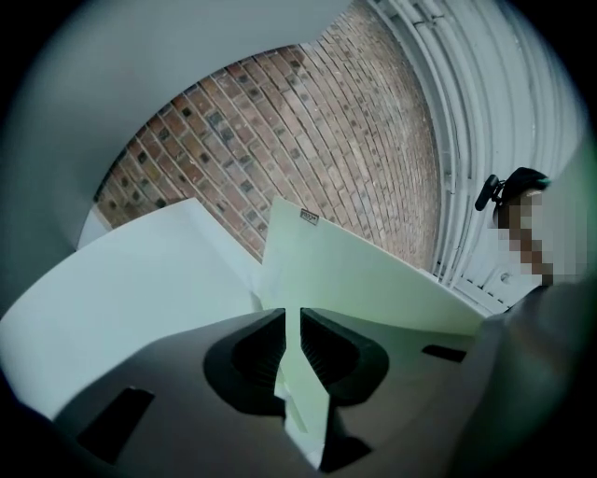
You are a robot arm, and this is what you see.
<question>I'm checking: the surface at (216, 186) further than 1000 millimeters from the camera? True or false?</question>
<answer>false</answer>
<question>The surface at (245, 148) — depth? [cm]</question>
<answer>45.2 centimeters</answer>
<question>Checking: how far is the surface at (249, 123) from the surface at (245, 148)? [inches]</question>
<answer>3.9 inches</answer>
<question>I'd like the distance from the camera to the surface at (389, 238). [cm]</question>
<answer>96.7 centimeters</answer>
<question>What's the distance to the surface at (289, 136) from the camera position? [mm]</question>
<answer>487 millimeters</answer>
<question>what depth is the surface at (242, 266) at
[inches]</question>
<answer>17.6 inches</answer>
